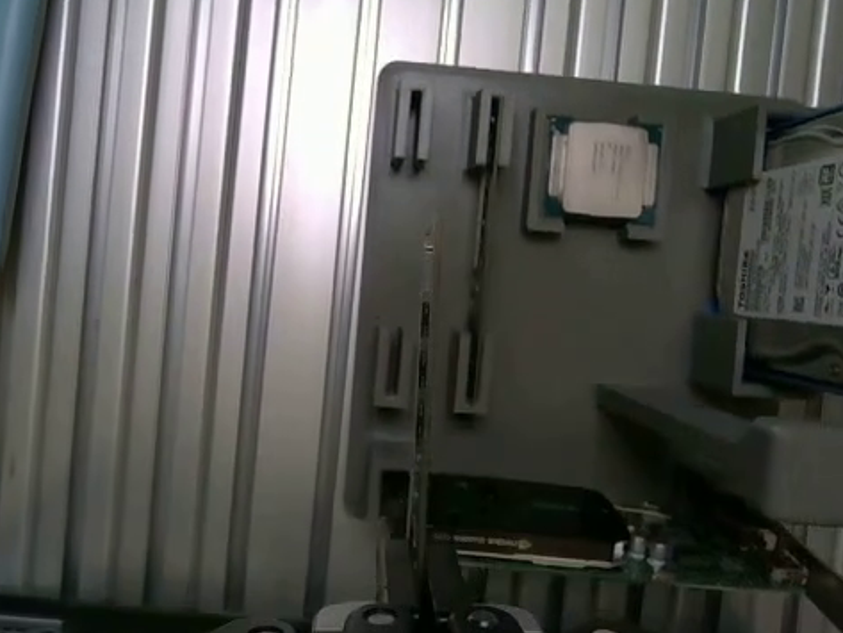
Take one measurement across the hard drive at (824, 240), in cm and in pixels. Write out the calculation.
Real size: about 10.4 cm
Opposite edges: (824, 113), (824, 382)
Size in the image = 382 - 113 = 269 px
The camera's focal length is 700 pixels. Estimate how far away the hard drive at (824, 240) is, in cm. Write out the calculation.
Distance = focal length * real size / size in the image = 700 * 10.4 / 269 = 27.1 cm
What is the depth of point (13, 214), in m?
0.332
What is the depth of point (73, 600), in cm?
33.3
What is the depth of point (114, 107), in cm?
33.3
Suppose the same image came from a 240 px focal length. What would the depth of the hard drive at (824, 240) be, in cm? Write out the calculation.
Distance = focal length * real size / size in the image = 240 * 10.4 / 269 = 9.3 cm
